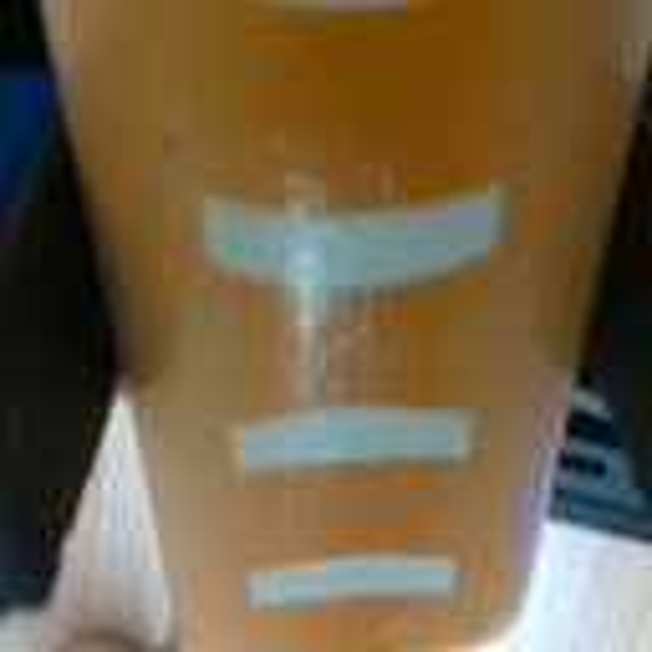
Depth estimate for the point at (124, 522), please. Approx. 35.1 centimeters
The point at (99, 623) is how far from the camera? Approx. 37.4 centimeters
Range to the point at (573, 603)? Approx. 34.5 centimeters
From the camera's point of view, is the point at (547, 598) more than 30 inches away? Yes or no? No
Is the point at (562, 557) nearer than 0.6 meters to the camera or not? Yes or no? Yes
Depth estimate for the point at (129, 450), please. Approx. 33.7 centimeters
